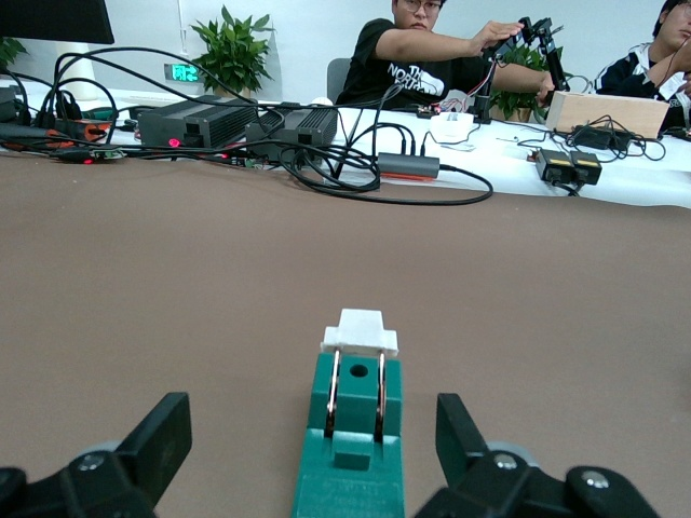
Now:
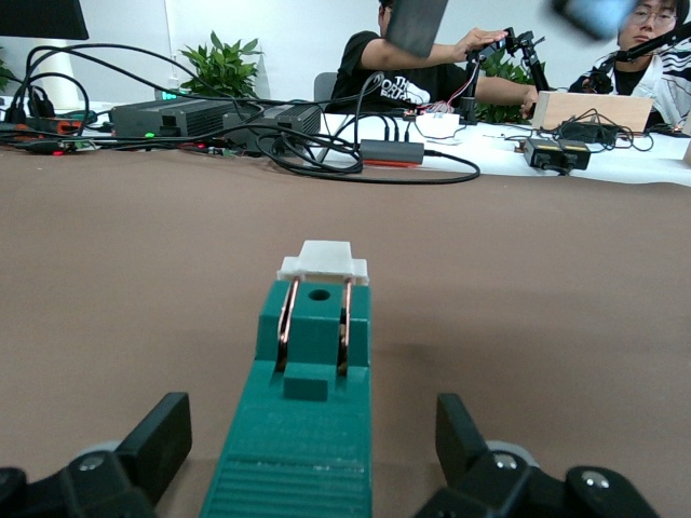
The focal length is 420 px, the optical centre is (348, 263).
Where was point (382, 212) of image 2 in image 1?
[400, 240]
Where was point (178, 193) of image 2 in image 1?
[208, 214]
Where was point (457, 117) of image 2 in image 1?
[471, 116]
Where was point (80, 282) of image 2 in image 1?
[134, 319]
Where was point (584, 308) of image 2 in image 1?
[583, 356]
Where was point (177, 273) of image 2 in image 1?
[219, 311]
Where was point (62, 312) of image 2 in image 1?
[124, 353]
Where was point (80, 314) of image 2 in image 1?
[140, 356]
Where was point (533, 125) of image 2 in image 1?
[547, 125]
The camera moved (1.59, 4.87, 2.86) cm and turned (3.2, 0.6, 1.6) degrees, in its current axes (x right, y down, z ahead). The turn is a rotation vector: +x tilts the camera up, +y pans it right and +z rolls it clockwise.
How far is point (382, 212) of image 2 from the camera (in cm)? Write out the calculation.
In image 1: (400, 240)
Lens distortion: small
With the camera's turn undone = (400, 240) rotated by (-3.2, -0.6, -1.6) degrees = (395, 262)
Disparity in y = 262 - 212 = 50 px
Pixels from centre = 262 - 263 = -1 px
Depth = (focal length × move down - pixels from centre × move ahead) / disparity = (420 × 4.87 - (-1) × 2.86) / 50 = (2045.4 - (-2.86)) / 50 = 2048.26 / 50 = 41.0 cm
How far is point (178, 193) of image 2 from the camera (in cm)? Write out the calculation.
In image 1: (208, 214)
Lens distortion: small
With the camera's turn undone = (208, 214) rotated by (-3.2, -0.6, -1.6) degrees = (203, 241)
Disparity in y = 241 - 193 = 48 px
Pixels from centre = 241 - 263 = -22 px
Depth = (focal length × move down - pixels from centre × move ahead) / disparity = (420 × 4.87 - (-22) × 2.86) / 48 = (2045.4 - (-62.92)) / 48 = 2108.32 / 48 = 43.9 cm
